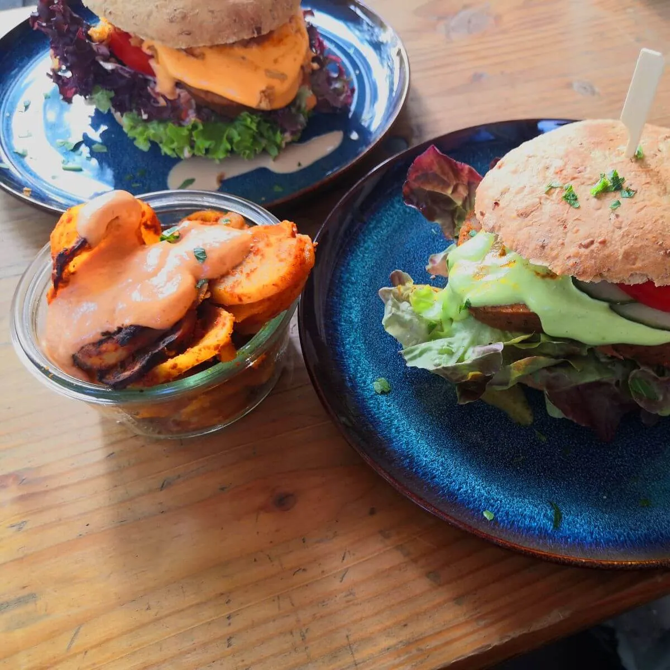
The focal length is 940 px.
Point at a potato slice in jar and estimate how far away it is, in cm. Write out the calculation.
Pixel: (266, 267)
Endpoints: (216, 302), (307, 237)
Span in the image = √((307 − 216)² + (302 − 237)²) = 112 px
Real span ≈ 4.1 cm
Distance from the camera = focal length × real span ÷ span in the image = 940 × 4.1 ÷ 112 = 34.4 cm
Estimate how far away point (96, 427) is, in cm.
39.2
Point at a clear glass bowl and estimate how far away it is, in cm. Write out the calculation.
Pixel: (171, 397)
Endpoints: (10, 327), (284, 363)
Span in the image = √((284 − 10)² + (363 − 327)²) = 276 px
Real span ≈ 10.8 cm
Distance from the camera = focal length × real span ÷ span in the image = 940 × 10.8 ÷ 276 = 36.8 cm
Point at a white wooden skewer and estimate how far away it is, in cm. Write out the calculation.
Pixel: (641, 96)
Endpoints: (626, 157), (652, 51)
Span in the image = √((652 − 626)² + (157 − 51)²) = 109 px
Real span ≈ 3.9 cm
Distance from the camera = focal length × real span ÷ span in the image = 940 × 3.9 ÷ 109 = 33.6 cm
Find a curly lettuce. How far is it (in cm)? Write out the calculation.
Pixel: (518, 362)
Endpoints: (385, 315), (666, 414)
Span in the image = √((666 − 385)² + (414 − 315)²) = 298 px
Real span ≈ 12.0 cm
Distance from the camera = focal length × real span ÷ span in the image = 940 × 12.0 ÷ 298 = 37.9 cm
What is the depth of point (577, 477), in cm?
35.8
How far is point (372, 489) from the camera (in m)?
0.36
